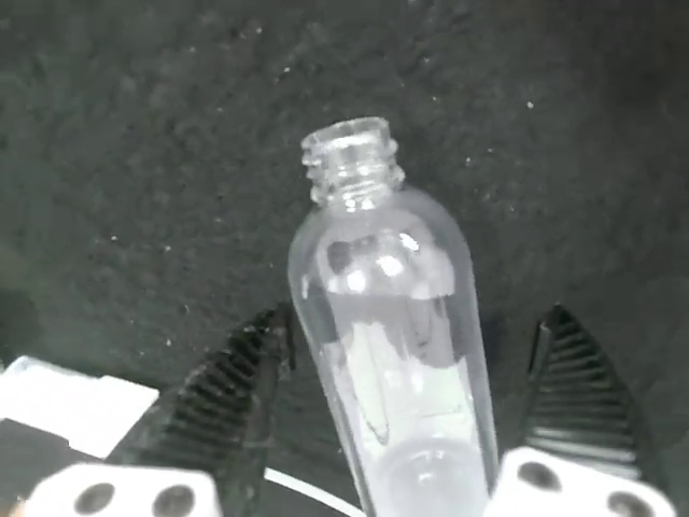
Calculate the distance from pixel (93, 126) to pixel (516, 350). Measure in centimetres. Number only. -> 13.1
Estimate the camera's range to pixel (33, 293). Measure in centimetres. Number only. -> 14.1
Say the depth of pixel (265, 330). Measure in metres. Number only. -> 0.115
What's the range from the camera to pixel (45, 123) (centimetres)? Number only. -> 12.0
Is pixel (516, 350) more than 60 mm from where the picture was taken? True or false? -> true
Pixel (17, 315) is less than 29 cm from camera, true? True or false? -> true
